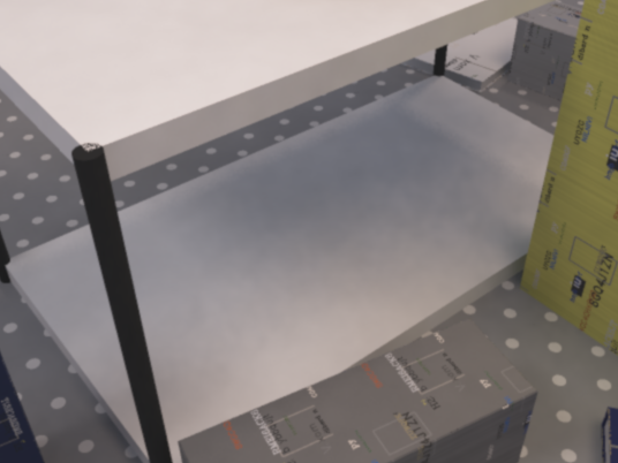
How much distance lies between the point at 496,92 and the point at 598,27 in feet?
1.26

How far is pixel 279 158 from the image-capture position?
2.331 feet

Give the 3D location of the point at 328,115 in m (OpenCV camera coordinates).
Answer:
(0.020, -0.118, 0.798)

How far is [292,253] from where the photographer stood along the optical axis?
0.61 meters

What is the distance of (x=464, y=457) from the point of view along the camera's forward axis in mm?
442

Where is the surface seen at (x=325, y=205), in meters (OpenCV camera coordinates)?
(0.014, -0.022, 0.657)

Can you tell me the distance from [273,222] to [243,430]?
24.7 centimetres

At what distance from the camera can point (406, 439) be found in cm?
41.4

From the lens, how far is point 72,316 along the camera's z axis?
56.3 centimetres

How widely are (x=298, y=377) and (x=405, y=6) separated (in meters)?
0.25

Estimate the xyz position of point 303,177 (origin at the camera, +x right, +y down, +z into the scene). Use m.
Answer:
(-0.004, -0.047, 0.687)

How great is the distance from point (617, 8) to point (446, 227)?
240mm

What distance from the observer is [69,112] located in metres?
0.33

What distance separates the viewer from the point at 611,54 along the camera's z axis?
45.1 centimetres

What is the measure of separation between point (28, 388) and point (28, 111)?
0.820 ft

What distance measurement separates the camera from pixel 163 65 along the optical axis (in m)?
0.36

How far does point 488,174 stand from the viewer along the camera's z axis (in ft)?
2.26
